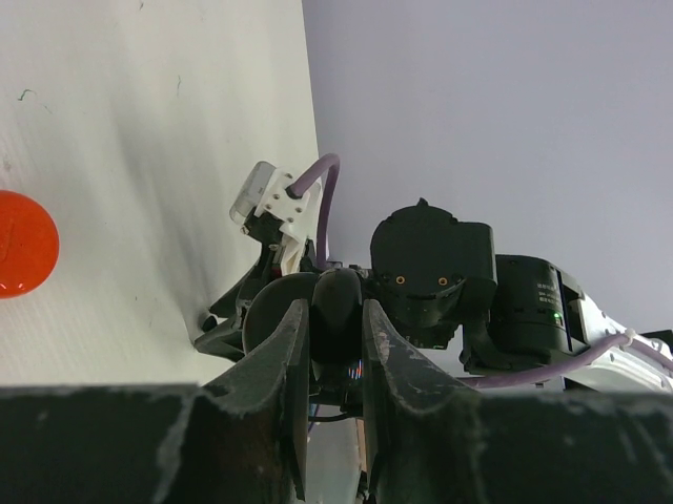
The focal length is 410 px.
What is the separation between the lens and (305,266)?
0.962ft

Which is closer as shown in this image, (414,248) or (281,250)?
(414,248)

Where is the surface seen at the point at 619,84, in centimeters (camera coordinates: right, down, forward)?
(41.7, -25.1, 61.0)

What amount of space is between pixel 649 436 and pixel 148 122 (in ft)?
1.068

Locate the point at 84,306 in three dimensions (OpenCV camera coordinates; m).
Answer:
(-0.153, 0.033, 0.240)

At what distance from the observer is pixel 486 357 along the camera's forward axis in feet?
0.848

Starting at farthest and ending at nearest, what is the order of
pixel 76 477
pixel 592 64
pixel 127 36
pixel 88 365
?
pixel 592 64 → pixel 127 36 → pixel 88 365 → pixel 76 477

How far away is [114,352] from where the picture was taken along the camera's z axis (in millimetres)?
262

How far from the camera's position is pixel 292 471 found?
62 mm

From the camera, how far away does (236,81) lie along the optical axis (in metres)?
0.419

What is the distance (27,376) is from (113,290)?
0.223 ft

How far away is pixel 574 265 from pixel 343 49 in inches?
21.96

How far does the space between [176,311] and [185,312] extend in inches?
0.52

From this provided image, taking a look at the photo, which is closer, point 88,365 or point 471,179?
point 88,365

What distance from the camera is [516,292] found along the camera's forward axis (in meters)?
0.267

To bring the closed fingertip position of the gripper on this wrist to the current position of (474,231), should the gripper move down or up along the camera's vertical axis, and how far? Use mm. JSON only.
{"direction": "up", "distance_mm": 30}

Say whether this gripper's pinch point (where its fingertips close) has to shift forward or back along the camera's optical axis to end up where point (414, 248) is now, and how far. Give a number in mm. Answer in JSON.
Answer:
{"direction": "forward", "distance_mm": 69}

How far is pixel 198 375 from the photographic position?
13.98 inches

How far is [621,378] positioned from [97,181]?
1.302 ft

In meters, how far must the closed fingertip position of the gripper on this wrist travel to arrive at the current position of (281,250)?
0.117

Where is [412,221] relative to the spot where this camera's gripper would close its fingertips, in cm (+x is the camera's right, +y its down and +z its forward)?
(4.1, -3.6, 7.7)

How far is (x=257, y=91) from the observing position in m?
0.467

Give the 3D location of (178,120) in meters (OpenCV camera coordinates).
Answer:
(-0.131, -0.105, 0.325)

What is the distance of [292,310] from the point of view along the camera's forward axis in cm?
12.6

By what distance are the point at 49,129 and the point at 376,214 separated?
2.004 feet

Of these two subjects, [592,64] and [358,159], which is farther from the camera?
[358,159]

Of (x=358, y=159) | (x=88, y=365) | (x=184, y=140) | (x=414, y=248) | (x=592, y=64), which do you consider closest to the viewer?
(x=414, y=248)
